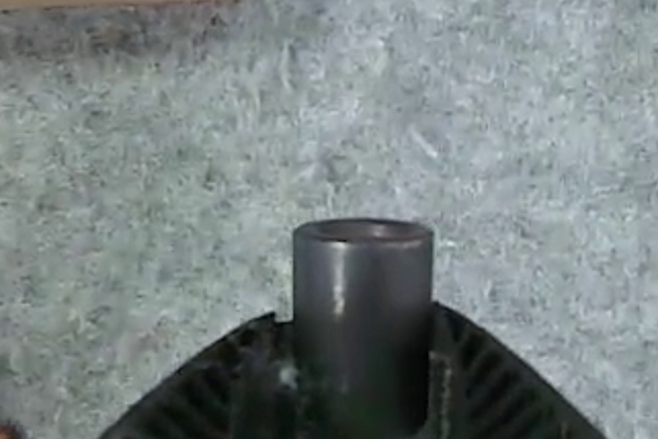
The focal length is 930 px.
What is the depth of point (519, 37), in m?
0.253
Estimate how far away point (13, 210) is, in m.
0.264
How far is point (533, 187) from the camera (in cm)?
25.8
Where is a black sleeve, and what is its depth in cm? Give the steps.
Position in the image: (359, 277)
Endpoints: (294, 363), (429, 363)
Size in the image = 429 − 294 = 135 px
Actual size ≈ 1.8 cm
Distance = focal length × actual size ÷ size in the image = 930 × 1.8 ÷ 135 = 12.4 cm
